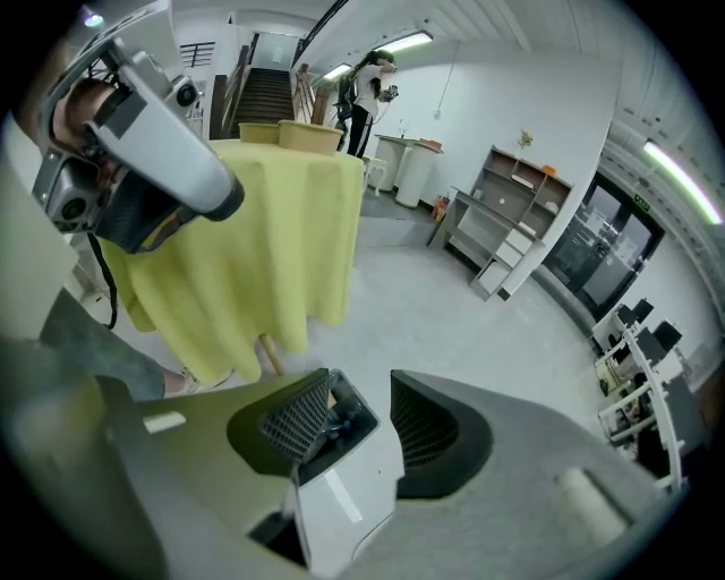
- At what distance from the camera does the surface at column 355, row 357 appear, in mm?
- 736 mm
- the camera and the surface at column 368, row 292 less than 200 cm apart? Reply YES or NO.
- YES
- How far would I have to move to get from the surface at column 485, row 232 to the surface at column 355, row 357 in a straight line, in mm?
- 1749 mm
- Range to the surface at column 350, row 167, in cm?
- 24 cm
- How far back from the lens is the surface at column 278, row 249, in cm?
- 21 cm
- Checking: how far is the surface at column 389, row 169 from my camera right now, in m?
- 2.08 m
